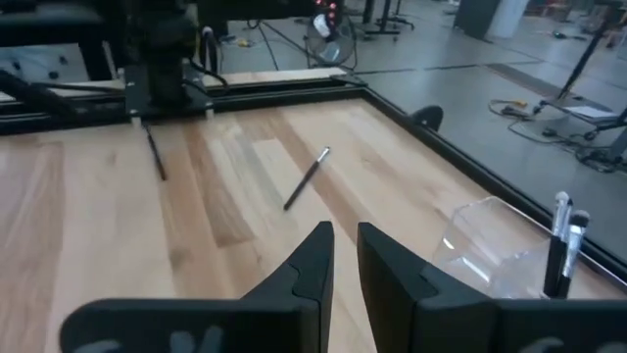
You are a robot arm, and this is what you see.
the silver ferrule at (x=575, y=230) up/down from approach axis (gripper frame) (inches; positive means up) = -2.5
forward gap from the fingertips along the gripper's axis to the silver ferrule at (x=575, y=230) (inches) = 4.4
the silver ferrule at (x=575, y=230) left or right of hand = right
